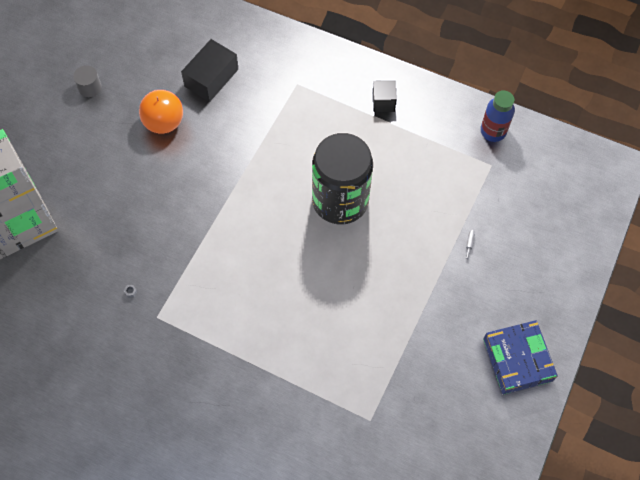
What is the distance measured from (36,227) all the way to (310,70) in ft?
1.644

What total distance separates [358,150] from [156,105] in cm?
33.3

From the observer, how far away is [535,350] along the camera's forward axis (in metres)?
1.310

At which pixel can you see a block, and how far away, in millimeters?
(210, 70), 1483 millimeters

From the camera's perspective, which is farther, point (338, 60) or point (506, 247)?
point (338, 60)

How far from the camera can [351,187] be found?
131.5 centimetres

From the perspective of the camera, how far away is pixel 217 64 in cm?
148.8

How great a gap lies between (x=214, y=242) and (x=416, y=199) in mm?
313

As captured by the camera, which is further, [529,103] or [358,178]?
[529,103]

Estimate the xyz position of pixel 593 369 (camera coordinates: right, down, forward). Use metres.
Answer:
(0.642, 0.304, 2.213)

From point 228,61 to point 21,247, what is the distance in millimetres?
428

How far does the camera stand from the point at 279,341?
52.86 inches

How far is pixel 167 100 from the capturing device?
4.719ft

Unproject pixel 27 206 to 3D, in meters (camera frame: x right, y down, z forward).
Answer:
(-0.408, -0.047, 1.314)

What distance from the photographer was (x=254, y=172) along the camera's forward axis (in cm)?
145.6

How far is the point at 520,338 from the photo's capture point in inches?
51.86

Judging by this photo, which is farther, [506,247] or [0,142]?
[506,247]

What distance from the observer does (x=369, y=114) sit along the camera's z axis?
1.501 meters
